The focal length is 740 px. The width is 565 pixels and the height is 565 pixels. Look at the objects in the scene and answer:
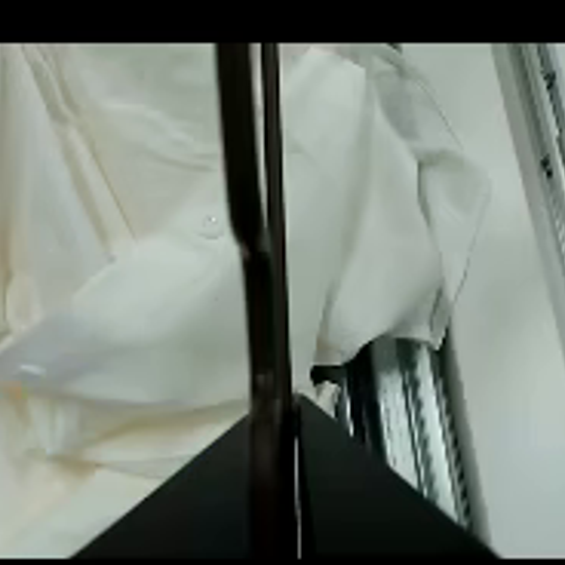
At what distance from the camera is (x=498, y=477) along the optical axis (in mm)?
353

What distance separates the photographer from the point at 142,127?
15.01 inches

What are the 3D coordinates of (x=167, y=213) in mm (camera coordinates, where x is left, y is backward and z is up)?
(57, -366, 34)

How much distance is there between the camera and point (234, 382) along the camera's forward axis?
31.7 cm

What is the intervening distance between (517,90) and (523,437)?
0.702ft

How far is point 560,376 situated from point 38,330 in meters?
0.258

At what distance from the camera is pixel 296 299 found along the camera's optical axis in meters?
0.316

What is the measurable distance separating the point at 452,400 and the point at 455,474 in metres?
0.036

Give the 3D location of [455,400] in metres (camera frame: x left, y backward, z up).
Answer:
(-0.086, -0.365, -0.059)

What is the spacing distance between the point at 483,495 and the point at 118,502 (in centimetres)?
17.0

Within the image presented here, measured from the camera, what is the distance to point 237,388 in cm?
31.8

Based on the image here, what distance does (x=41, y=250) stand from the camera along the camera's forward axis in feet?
1.145

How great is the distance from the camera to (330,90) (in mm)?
340

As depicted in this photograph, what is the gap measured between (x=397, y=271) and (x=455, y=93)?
0.503ft

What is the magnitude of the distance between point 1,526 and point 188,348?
107 mm

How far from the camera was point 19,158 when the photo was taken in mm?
364

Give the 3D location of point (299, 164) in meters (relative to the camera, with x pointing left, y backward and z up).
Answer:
(-0.007, -0.321, 0.051)

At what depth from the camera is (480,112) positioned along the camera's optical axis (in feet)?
1.453
